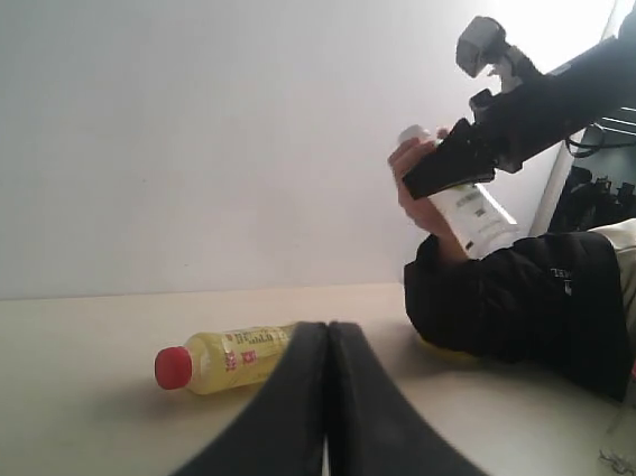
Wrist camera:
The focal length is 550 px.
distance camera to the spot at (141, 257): 0.774 m.
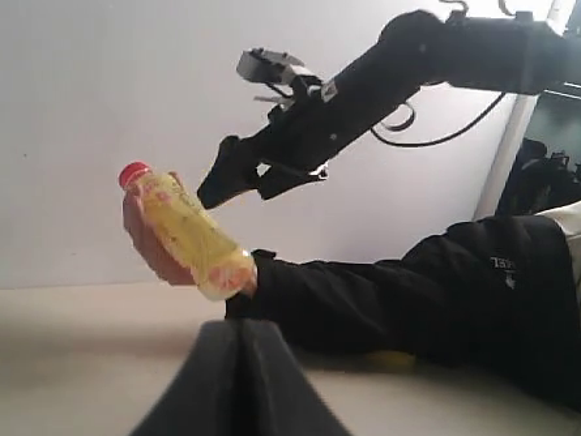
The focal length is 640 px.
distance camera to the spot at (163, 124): 0.819 m.
